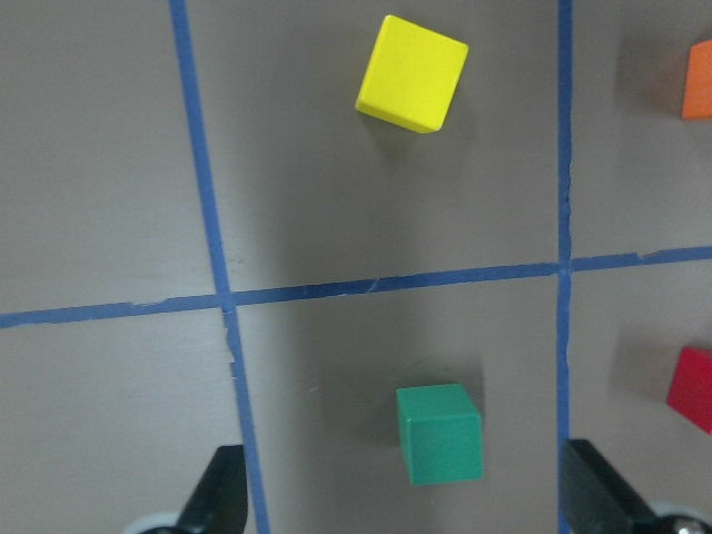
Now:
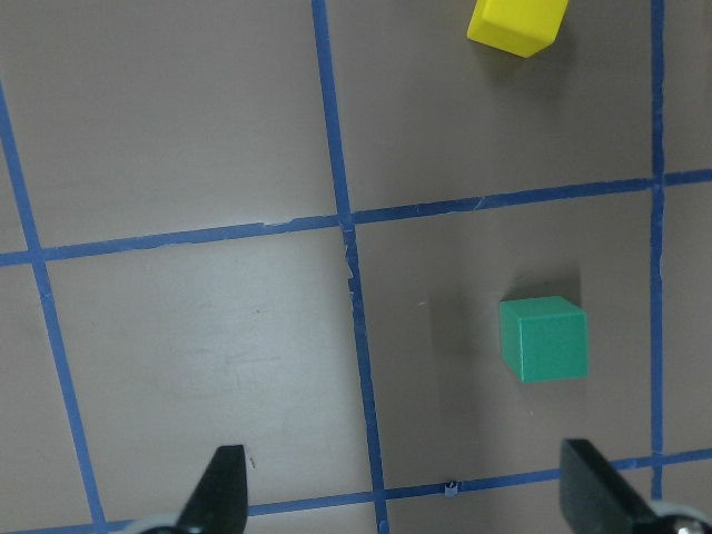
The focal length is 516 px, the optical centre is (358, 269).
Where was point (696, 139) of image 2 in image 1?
[607, 223]
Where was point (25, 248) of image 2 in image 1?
out of view
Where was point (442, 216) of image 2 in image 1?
[332, 298]
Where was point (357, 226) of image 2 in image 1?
[239, 307]
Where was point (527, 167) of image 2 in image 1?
[425, 249]
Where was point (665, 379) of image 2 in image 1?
hidden
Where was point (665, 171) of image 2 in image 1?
[573, 256]
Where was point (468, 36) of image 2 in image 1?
[357, 107]
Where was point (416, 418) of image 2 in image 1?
[307, 508]
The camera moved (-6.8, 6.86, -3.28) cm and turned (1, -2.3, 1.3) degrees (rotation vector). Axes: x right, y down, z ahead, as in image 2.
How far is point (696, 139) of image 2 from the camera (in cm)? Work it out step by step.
In image 1: (607, 223)
Lens distortion: small
Corrected for the turn = (607, 223) rotated by (-1, 2.3, -1.3) degrees = (632, 225)
Disparity in y = 225 - 139 = 86 px
Pixels from centre = 225 - 269 = -44 px
Depth = (focal length × move down - pixels from centre × move ahead) / disparity = (516 × 6.86 - (-44) × (-3.28)) / 86 = (3539.76 - 144.32) / 86 = 3395.44 / 86 = 39.5 cm
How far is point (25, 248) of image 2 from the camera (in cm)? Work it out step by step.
In image 1: out of view, so can't triangulate
Depth by eye ≈ 39.5 cm
